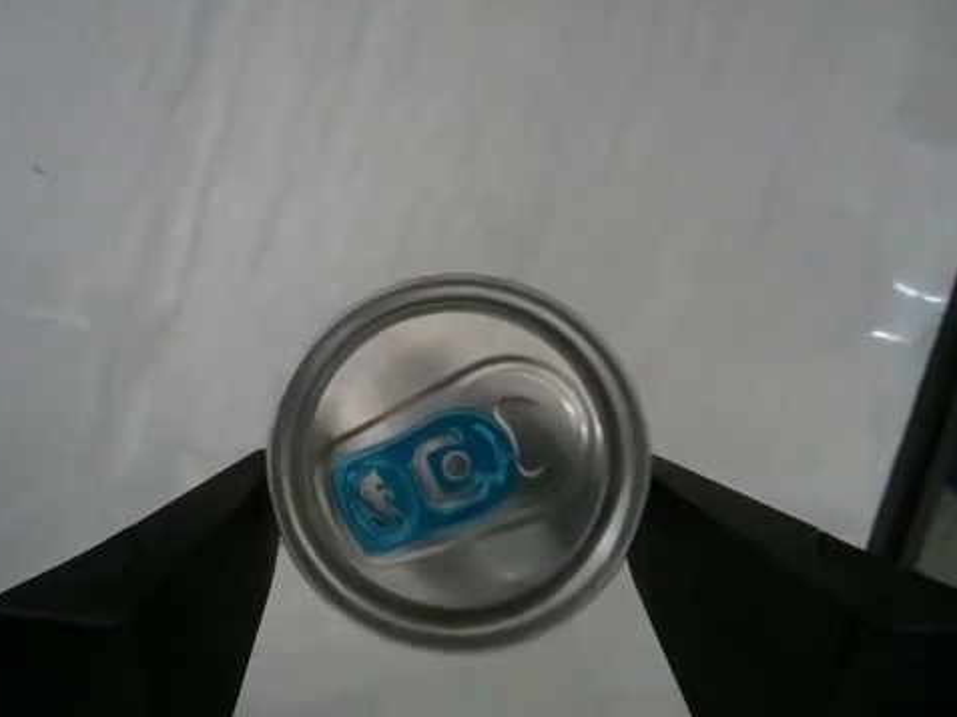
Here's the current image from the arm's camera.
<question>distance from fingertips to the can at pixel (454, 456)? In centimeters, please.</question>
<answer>Roughly 2.2 centimeters</answer>
